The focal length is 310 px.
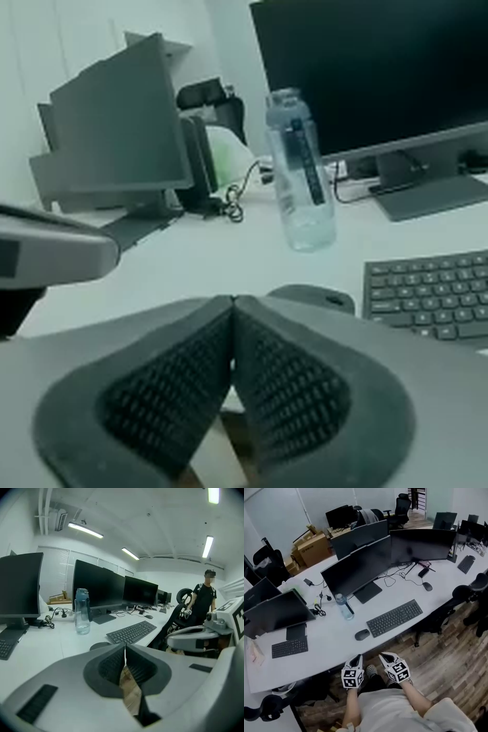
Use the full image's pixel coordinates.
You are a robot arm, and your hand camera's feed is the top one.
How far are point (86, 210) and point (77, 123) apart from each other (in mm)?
411

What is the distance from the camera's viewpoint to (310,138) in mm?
439

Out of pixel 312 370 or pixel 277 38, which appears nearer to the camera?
pixel 312 370

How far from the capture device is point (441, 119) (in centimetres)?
48.4

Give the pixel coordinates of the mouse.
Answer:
[316,297]

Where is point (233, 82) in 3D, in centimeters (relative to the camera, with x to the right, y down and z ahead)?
(-10.5, -163.1, 288.3)

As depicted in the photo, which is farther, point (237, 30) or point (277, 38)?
point (237, 30)

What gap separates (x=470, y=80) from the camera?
17.40 inches

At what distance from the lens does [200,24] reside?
2683 millimetres

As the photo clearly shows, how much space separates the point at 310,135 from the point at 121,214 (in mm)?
687

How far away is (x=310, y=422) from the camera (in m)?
0.09

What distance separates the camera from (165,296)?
485 millimetres

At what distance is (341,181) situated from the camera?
0.77 m

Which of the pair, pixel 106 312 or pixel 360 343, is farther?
pixel 106 312

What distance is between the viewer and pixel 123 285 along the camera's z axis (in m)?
0.54

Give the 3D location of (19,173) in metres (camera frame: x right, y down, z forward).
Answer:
(-1.086, -0.281, 1.298)

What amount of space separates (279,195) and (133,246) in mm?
374

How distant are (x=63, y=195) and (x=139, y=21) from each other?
1.86 meters
